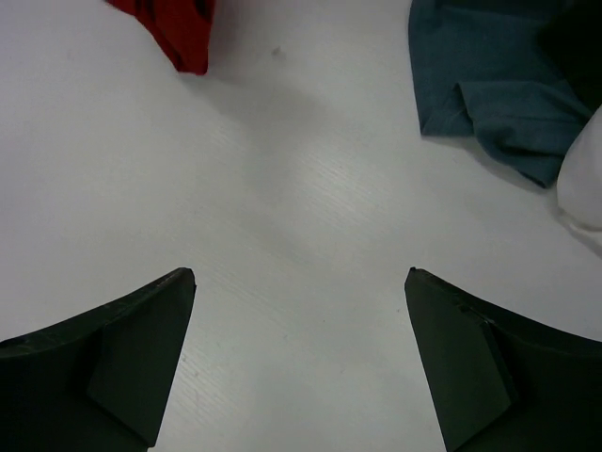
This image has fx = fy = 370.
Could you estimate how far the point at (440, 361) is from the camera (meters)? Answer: 0.110 m
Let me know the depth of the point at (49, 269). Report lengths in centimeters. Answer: 36.5 cm
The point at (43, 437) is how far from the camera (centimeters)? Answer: 6.7 cm
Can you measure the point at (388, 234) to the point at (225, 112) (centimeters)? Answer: 19.9 cm
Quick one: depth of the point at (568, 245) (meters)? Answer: 0.301 m
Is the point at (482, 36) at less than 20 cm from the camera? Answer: no
